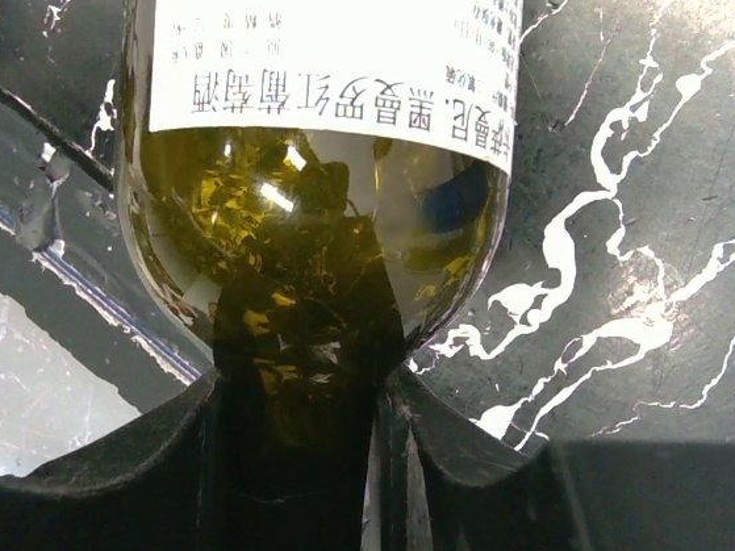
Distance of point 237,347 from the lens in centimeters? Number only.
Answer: 10.1
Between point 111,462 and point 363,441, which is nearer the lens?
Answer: point 111,462
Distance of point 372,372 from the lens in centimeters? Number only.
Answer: 10.8
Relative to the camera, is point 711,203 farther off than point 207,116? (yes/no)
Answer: yes
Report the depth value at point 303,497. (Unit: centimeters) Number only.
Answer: 10.7
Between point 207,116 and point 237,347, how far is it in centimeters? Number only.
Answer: 4.1
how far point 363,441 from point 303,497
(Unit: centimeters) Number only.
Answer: 1.6
